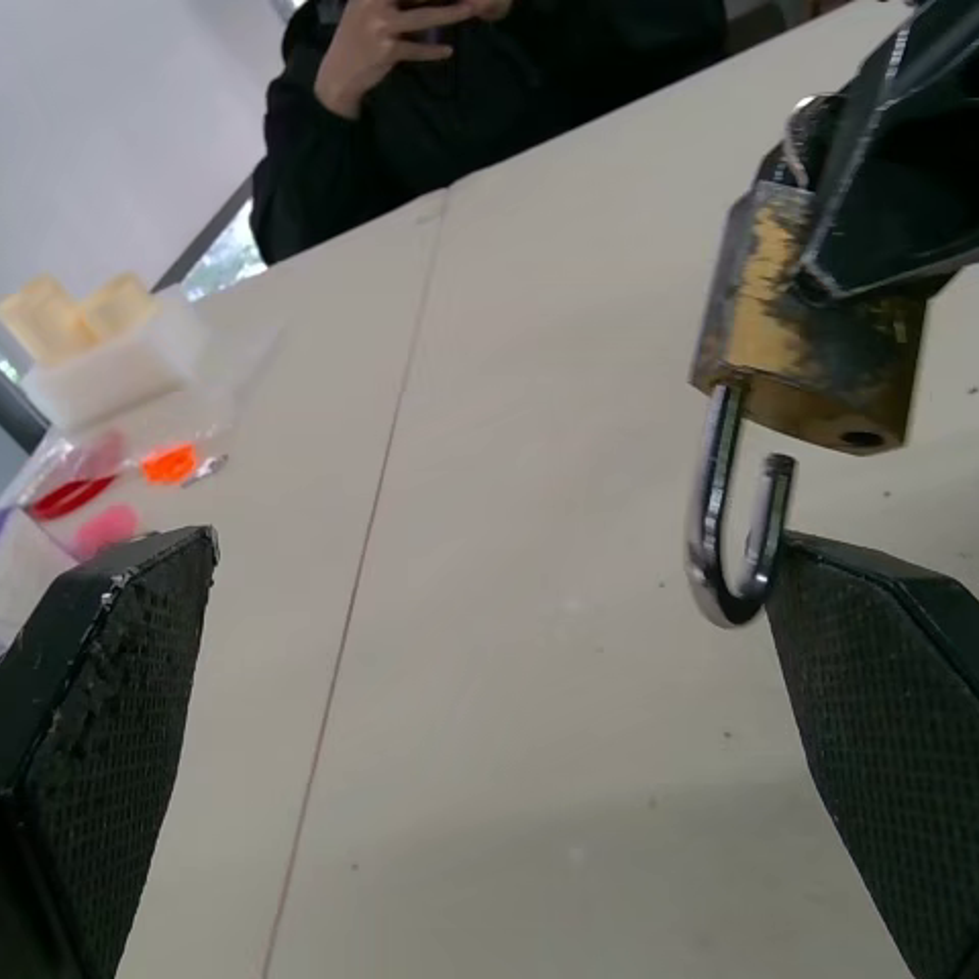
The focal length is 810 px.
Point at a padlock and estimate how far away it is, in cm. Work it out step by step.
Location: (822, 376)
Opposite edges: (712, 293), (920, 344)
Span in pixels = √((920 − 712)² + (344 − 293)²) = 214 px
Physical span ≈ 2.3 cm
Depth = focal length × physical span / span in pixels = 810 × 2.3 / 214 = 8.7 cm
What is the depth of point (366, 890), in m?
0.23
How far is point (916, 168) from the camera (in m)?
0.08
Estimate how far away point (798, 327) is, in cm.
9.0
